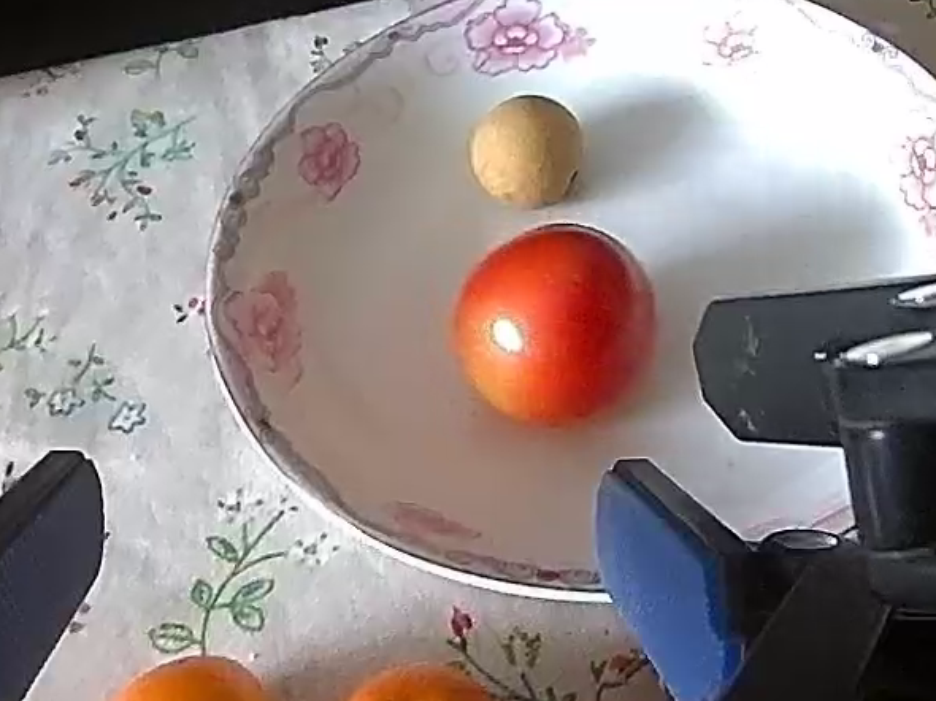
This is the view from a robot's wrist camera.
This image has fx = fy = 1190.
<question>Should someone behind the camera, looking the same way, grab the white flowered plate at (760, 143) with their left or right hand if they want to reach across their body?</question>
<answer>left</answer>
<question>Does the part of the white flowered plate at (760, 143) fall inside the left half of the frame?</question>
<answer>no</answer>
